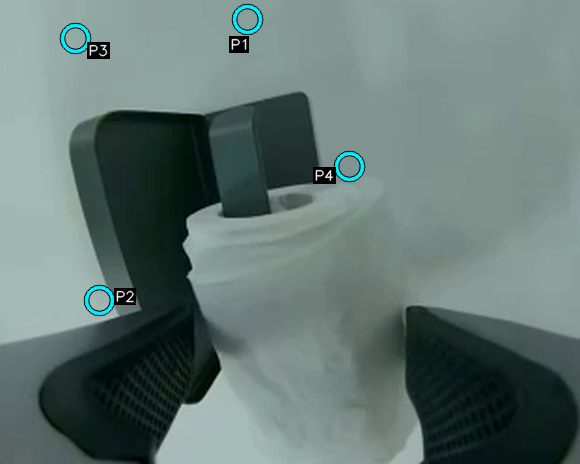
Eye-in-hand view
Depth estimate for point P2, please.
~28.6 cm
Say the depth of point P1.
~15.7 cm
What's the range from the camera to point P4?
~17.8 cm
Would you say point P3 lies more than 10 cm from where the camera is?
yes
